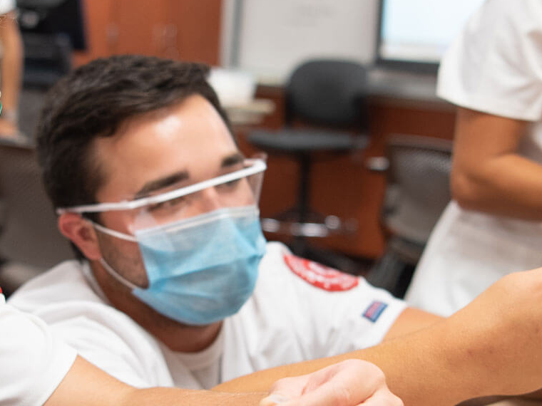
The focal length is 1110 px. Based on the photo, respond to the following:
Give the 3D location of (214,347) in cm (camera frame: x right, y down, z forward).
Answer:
(-7, 19, 142)

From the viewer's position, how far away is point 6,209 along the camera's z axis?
2864 mm

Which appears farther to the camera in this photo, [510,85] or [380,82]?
[380,82]

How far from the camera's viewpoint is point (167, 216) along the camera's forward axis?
1313 mm

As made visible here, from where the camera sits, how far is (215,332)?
4.71ft

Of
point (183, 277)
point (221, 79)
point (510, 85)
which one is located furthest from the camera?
point (221, 79)

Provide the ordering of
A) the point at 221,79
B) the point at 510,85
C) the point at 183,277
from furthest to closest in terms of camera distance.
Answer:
the point at 221,79
the point at 510,85
the point at 183,277

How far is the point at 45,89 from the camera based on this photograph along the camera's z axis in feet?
13.9

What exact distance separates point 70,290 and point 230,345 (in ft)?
0.73

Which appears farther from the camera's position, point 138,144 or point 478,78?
point 478,78

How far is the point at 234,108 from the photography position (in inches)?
176

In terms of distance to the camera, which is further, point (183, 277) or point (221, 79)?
point (221, 79)

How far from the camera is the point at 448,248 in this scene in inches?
70.9

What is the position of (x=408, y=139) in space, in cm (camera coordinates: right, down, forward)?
(43, -20, 344)

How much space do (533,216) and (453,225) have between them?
0.24 metres

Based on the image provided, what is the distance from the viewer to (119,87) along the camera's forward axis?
53.1 inches

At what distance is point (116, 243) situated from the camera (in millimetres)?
1337

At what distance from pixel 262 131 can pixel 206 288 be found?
4.01 metres

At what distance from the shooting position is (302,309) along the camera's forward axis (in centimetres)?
151

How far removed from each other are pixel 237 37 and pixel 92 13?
0.84 meters

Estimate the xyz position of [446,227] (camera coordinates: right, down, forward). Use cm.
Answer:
(29, 4, 183)

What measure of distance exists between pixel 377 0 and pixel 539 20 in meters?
3.98

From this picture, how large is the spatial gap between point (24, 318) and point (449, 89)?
78cm
